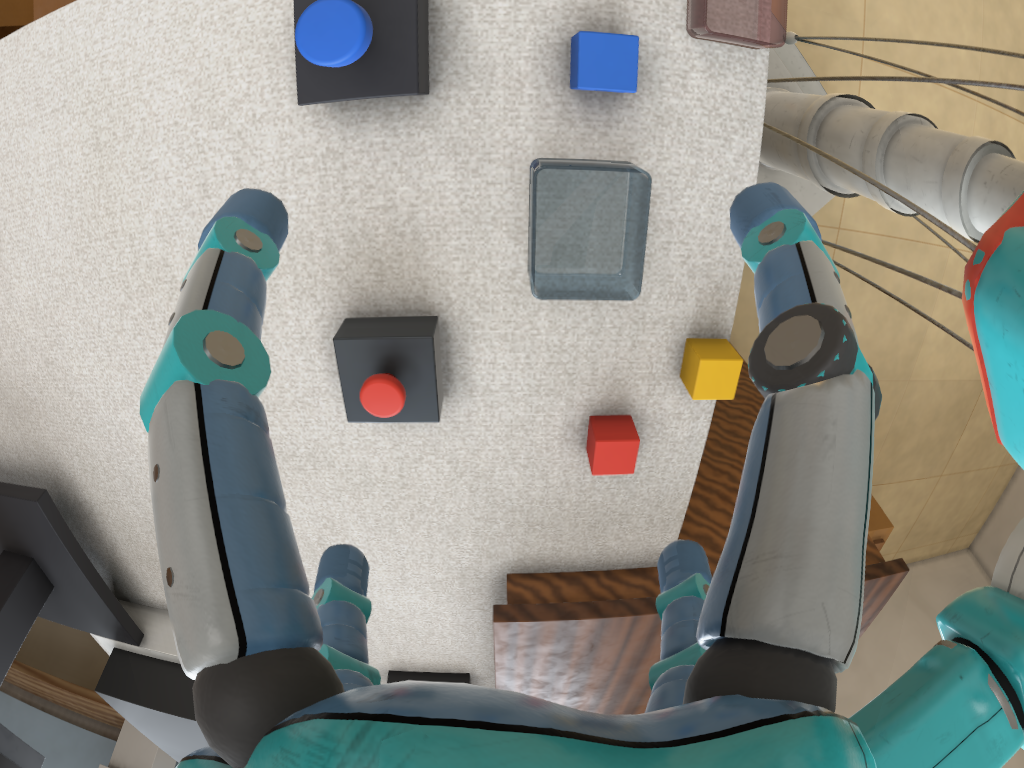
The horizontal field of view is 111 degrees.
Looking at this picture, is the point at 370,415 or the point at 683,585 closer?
the point at 683,585

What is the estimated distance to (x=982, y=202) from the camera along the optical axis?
1.256 ft

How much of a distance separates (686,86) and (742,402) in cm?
88.0

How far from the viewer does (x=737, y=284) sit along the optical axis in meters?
0.524

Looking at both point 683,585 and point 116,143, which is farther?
point 116,143

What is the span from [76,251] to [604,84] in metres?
0.608

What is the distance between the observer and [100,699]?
1222mm

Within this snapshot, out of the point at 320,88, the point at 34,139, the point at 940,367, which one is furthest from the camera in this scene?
the point at 940,367

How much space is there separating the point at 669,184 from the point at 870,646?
2.349 metres

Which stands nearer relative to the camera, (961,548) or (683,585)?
(683,585)

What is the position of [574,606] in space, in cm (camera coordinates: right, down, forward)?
(8.5, 30.3, 67.5)

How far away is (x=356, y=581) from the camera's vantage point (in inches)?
5.49

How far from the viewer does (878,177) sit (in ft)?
1.780

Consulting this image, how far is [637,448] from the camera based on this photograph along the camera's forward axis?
569 mm

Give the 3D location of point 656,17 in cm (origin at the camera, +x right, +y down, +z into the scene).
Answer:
(13.0, -33.0, 38.5)

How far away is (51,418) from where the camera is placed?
59.1 cm

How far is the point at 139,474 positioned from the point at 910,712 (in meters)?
0.884

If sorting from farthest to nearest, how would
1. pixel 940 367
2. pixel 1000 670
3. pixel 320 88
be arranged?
pixel 940 367 > pixel 320 88 > pixel 1000 670

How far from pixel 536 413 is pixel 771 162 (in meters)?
0.691

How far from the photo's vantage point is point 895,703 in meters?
0.185

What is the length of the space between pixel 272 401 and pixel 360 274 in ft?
0.657

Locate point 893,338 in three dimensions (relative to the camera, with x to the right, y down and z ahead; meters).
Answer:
(1.266, -0.151, 1.439)

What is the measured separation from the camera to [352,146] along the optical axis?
0.443 m
